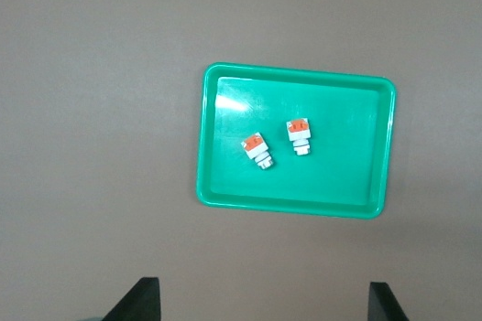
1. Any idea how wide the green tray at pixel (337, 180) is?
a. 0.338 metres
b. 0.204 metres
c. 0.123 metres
a
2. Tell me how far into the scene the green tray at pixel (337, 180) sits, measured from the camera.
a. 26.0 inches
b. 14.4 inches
a
